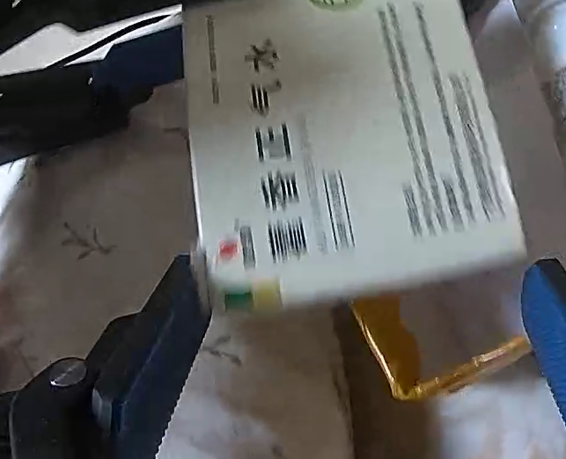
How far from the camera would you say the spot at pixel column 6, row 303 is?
About 6.9 in.

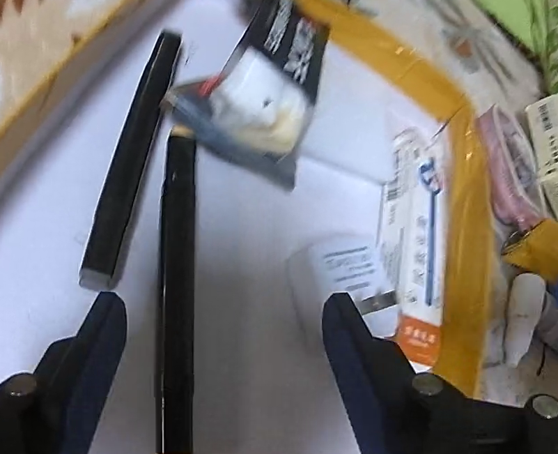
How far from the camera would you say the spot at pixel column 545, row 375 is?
About 10.7 in.

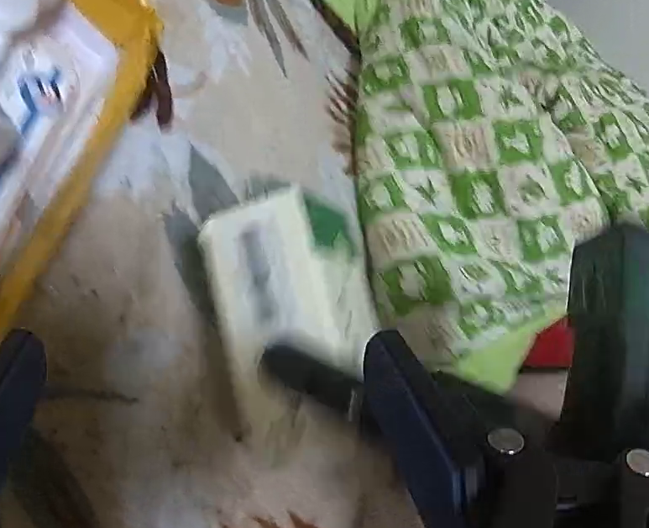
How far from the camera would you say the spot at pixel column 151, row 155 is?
About 9.6 in.

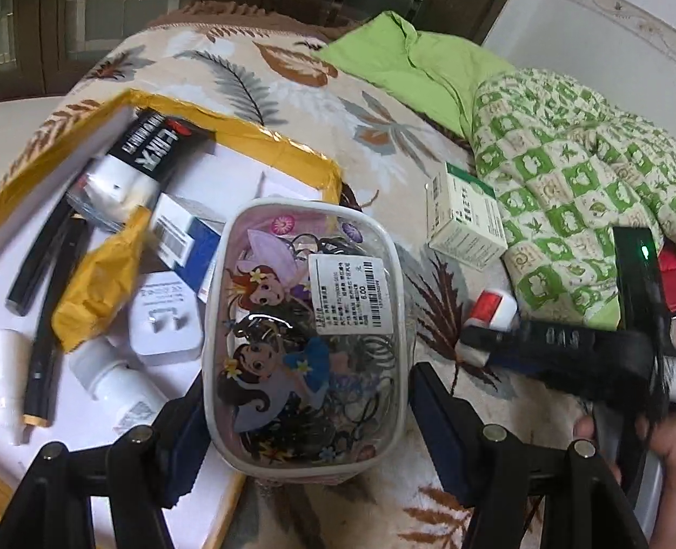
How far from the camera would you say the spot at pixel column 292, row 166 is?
About 10.8 in.

